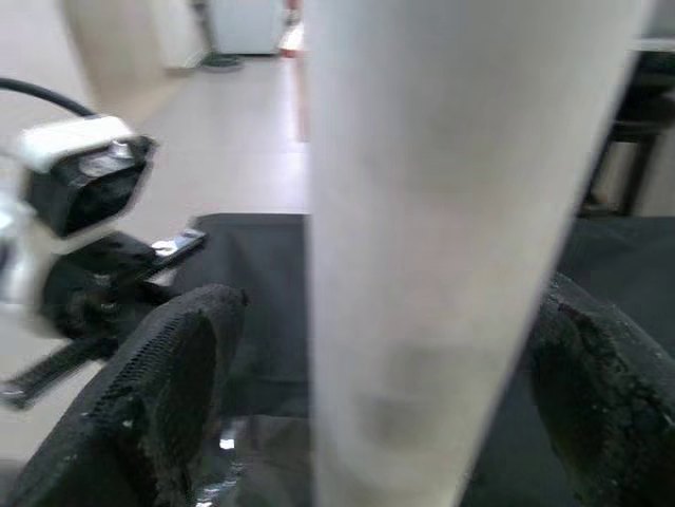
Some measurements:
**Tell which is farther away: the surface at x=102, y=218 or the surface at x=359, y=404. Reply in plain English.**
In this photo, of the surface at x=102, y=218 and the surface at x=359, y=404, the more distant one is the surface at x=102, y=218.

